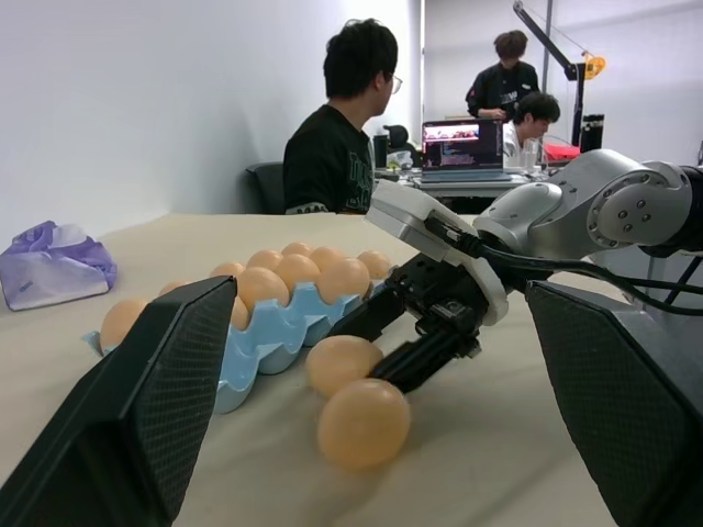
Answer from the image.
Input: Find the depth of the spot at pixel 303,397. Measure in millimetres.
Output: 257 millimetres
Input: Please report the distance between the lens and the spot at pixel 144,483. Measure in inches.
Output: 2.5 inches
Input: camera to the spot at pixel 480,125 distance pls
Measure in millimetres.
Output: 1640 millimetres
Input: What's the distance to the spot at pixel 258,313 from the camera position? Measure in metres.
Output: 0.290 metres
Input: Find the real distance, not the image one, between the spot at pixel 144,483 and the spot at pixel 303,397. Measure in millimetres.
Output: 200 millimetres
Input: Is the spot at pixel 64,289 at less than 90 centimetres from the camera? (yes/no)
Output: yes
